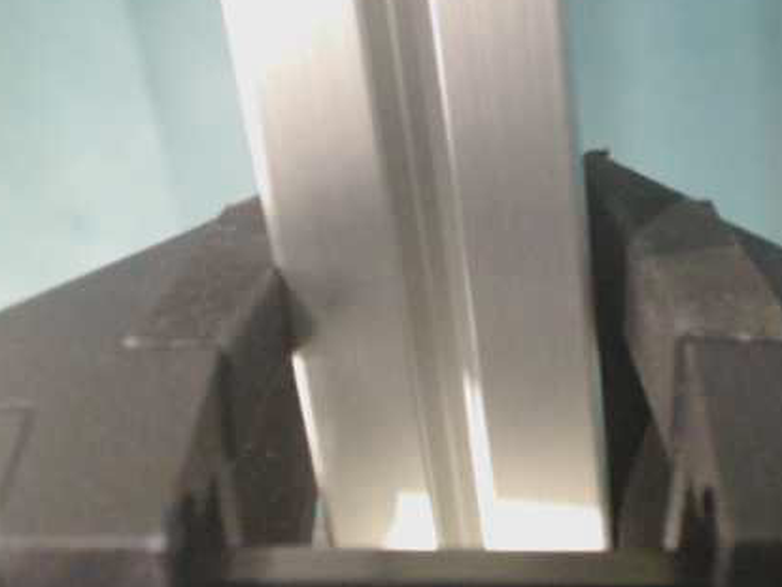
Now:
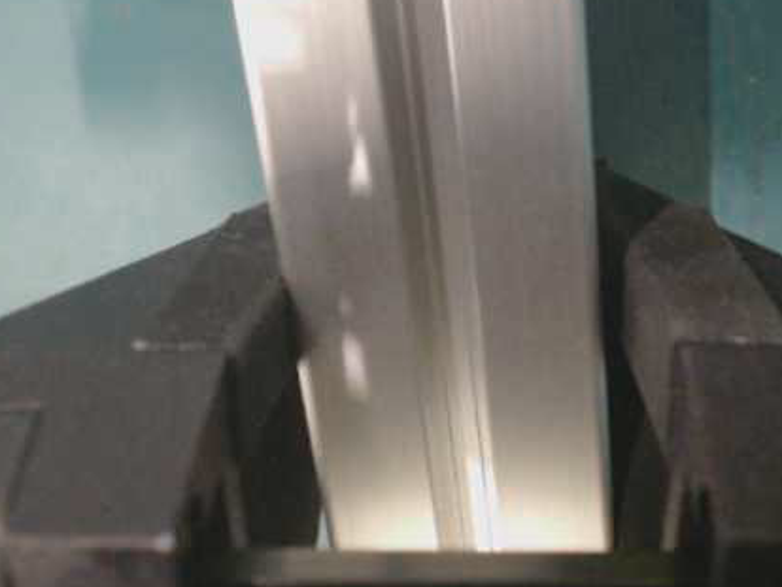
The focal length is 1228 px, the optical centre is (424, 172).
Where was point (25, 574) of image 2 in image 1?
on the gripper
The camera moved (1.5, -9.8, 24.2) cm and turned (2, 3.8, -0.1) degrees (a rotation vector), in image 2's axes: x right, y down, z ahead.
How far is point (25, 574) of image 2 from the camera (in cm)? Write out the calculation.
Same point in image 1: it moves with the camera, so can't triangulate
Estimated depth ≈ 7.1 cm
